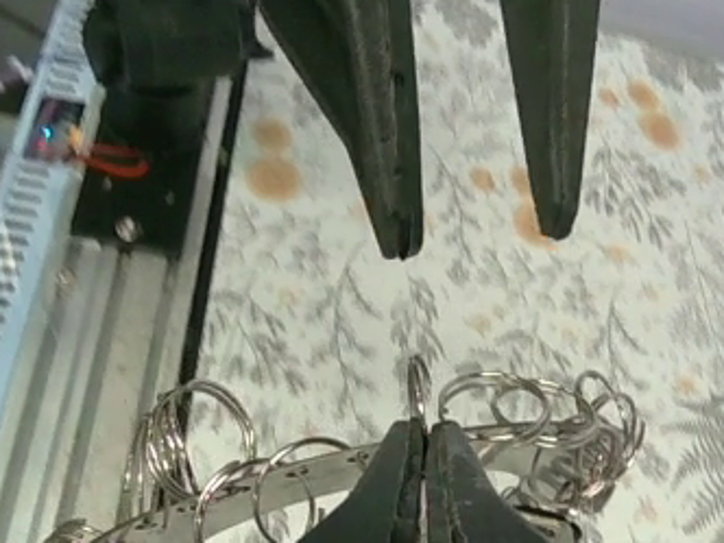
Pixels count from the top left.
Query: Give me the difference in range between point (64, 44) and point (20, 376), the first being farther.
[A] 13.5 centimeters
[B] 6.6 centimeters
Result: A
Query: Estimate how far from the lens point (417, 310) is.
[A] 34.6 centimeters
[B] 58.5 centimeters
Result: B
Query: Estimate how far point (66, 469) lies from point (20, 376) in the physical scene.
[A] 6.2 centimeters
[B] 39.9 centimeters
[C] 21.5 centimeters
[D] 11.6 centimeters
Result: A
